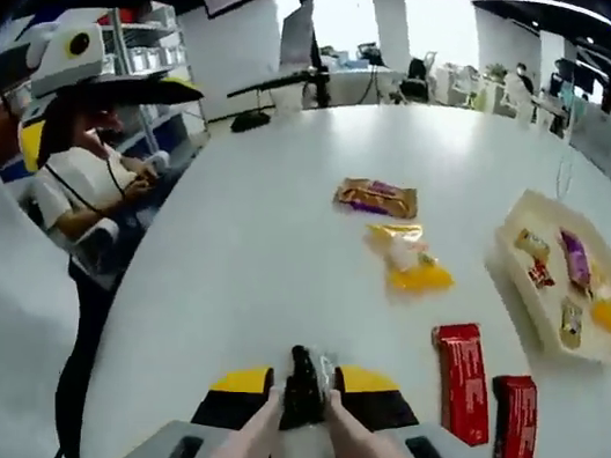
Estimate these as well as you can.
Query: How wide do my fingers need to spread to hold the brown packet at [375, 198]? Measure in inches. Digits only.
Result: 1.2
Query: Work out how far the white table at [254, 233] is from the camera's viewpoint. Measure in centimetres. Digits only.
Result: 23.9
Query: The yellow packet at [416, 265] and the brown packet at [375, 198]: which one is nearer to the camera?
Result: yellow packet
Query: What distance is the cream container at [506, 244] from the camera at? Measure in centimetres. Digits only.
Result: 15.1
